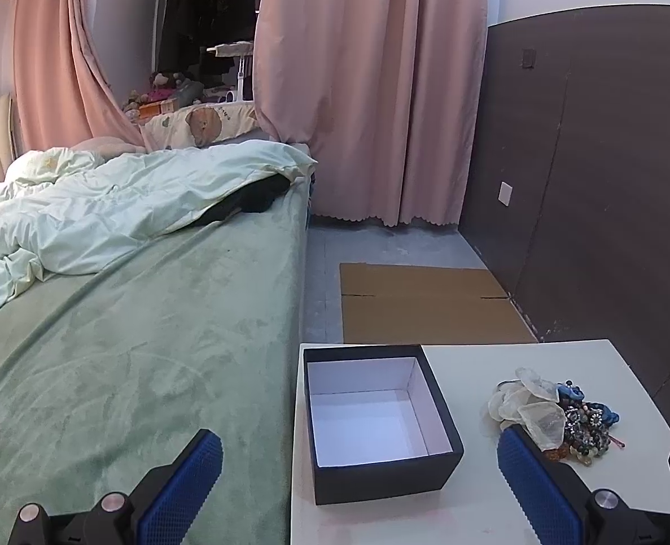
Prompt: Find the distance between the spot at pixel (358, 219) and the camera. Tell me briefly.
Response: I'd estimate 1.82 m.

Prompt: Need to know the nearer one: the spot at pixel (395, 273) or the spot at pixel (93, 329). Tell me briefly.
Response: Going with the spot at pixel (93, 329).

Prompt: Say the depth of the spot at pixel (311, 166). Tell me briefly.
Response: The depth is 0.91 m.

Prompt: Determine whether the spot at pixel (280, 476) or the spot at pixel (294, 34) is closer to the camera. Tell me briefly.
Response: The spot at pixel (280, 476) is closer to the camera.

Prompt: How far is the spot at pixel (358, 219) located from the spot at pixel (323, 65)? Tell me briefly.
Response: Around 0.82 m, point to point.

Prompt: The spot at pixel (395, 273) and the spot at pixel (311, 166): distance? Tell me briefly.
Response: They're about 0.69 m apart.

Prompt: How far away from the viewer does the spot at pixel (323, 65) sit? Tell me briefly.
Response: 1.39 m from the camera.

Prompt: How far are the spot at pixel (280, 476) and the spot at pixel (294, 34) from each other? Tell me briefly.
Response: My estimate is 1.61 m.

